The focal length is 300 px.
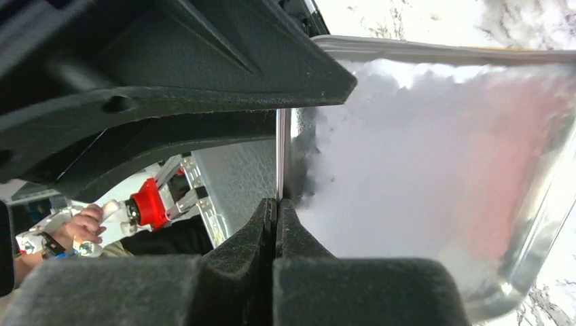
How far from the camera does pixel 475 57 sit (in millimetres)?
133

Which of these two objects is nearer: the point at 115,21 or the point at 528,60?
the point at 115,21

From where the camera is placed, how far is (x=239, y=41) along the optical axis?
103 millimetres

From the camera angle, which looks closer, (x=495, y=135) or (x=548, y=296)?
(x=495, y=135)

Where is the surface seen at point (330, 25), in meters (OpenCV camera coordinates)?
(0.053, -0.182, 0.384)

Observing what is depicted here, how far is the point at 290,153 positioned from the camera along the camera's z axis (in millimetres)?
138

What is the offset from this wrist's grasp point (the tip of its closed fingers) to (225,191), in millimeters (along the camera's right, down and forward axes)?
(-143, 44, 535)

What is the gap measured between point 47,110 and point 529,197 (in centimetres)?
21.2

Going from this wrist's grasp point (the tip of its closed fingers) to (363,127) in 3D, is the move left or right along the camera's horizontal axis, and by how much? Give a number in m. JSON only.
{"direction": "right", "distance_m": 0.040}

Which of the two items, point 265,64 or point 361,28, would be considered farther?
point 361,28

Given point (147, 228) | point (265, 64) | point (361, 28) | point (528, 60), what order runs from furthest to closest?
point (147, 228)
point (361, 28)
point (528, 60)
point (265, 64)

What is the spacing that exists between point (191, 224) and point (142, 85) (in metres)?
1.092

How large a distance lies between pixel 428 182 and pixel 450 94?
4.4cm

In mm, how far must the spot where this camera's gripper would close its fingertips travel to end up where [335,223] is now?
33

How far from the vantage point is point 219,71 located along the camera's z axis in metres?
0.100

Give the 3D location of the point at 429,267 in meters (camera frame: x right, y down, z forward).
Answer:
(0.016, 0.012, 0.033)

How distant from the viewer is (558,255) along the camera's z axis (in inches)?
10.54

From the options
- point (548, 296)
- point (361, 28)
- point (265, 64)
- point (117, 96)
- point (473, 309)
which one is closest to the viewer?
point (117, 96)

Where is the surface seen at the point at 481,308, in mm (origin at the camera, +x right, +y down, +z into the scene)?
(124, 93, 188)

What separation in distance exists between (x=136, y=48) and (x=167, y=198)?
90.1 cm

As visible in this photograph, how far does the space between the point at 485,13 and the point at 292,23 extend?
0.253m

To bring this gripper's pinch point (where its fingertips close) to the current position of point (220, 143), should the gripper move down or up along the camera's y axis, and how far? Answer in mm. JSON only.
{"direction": "up", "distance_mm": 29}

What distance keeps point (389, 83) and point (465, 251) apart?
11.2 cm

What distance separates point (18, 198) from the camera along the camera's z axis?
1.778 meters

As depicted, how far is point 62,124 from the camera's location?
0.082 m

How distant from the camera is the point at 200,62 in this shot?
99mm

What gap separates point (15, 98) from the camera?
3.09 inches
